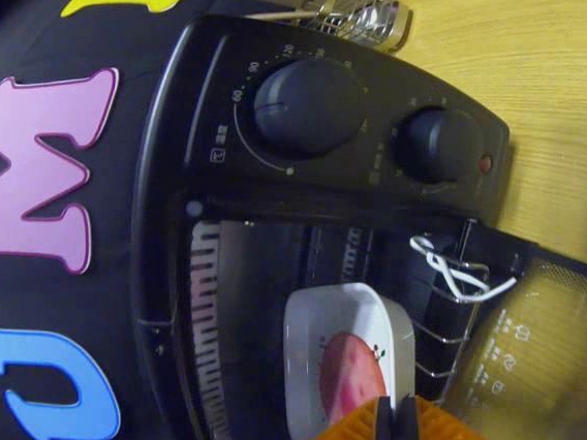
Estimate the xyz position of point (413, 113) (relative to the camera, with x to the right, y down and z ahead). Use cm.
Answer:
(4.7, -5.3, 13.1)

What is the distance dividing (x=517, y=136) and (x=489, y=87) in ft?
0.18

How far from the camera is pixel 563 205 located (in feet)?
0.47

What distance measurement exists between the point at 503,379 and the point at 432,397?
0.06 m

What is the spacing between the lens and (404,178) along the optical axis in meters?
0.13

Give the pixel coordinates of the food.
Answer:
[349,377]

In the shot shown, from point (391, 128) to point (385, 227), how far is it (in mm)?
48

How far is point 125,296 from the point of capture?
543 mm

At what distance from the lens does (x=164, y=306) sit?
111mm

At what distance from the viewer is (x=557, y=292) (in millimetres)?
141

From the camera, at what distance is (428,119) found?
124 mm

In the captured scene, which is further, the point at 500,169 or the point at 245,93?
the point at 500,169

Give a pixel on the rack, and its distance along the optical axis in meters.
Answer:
(453, 334), 0.150 meters

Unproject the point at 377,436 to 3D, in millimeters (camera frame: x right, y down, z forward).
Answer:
(24, 86, 92)

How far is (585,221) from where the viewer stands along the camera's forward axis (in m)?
0.13

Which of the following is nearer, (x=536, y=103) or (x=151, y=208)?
(x=151, y=208)

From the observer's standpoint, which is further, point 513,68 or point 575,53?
point 513,68

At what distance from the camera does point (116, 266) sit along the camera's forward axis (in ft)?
1.76
